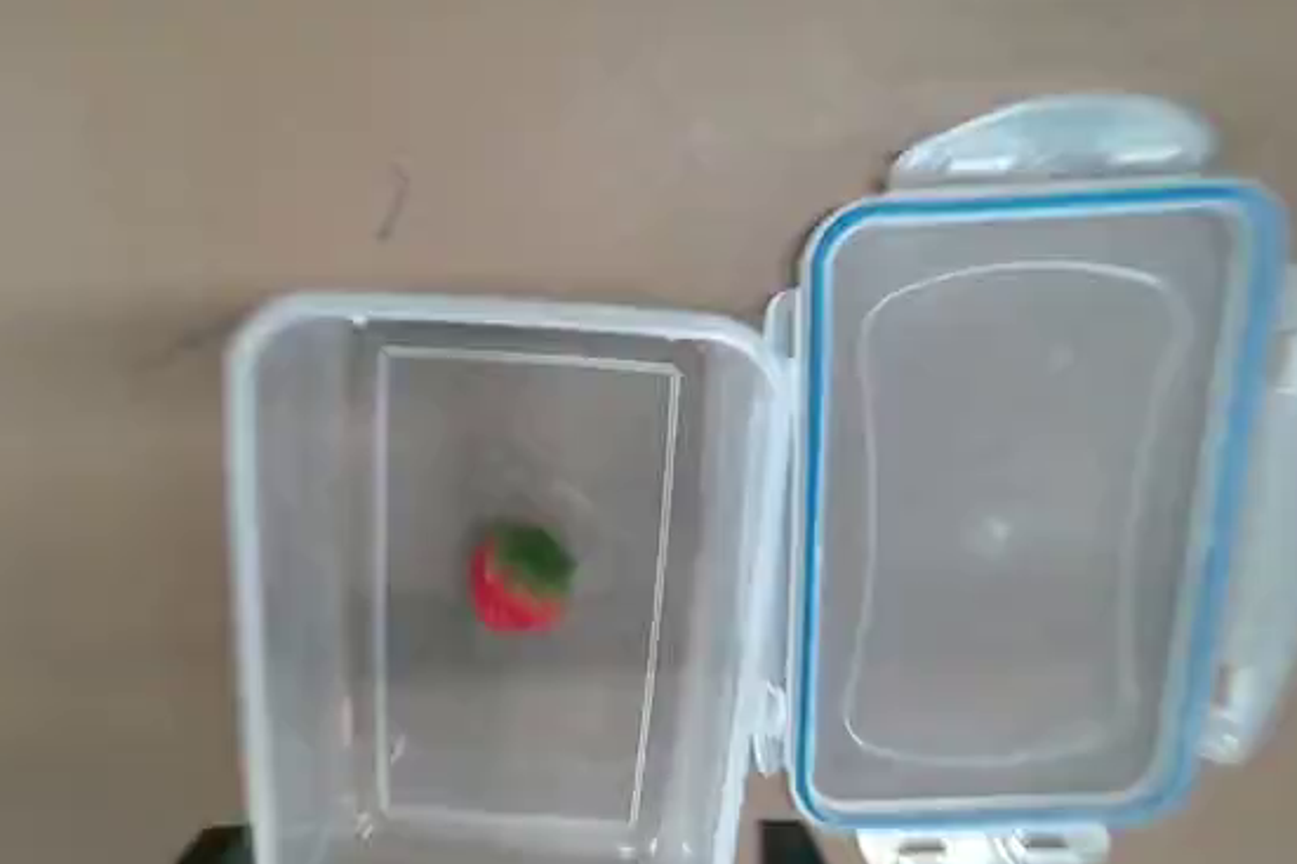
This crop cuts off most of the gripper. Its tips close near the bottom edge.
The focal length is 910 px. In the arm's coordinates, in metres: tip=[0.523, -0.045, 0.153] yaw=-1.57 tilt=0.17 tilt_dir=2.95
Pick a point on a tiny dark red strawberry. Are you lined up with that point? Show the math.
Tiny dark red strawberry: pixel (516, 575)
Going straight down, the gripper lands at: (549, 573)
Gap right in the image ≈ -0.010 m
Gap up in the image ≈ 0.000 m
Image right, in the arm's axes = (cos(yaw), sin(yaw)) = (cos(-1.57), sin(-1.57)) = (0.001, -1.000)
Image up, in the arm's axes = (-sin(yaw), cos(yaw)) = (1.000, 0.001)
Move = gap right · image right + gap up · image up = -0.010 · (0.001, -1.000) + 0.000 · (1.000, 0.001) = (0.000, 0.010) m
New position = tip + move = (0.523, -0.045) + (0.000, 0.010) = (0.523, -0.035) m
Distance to move = √(0.000² + 0.010²) = 0.010 m
Lined up (within 0.02 m)? 0.010 < 0.02, so yes
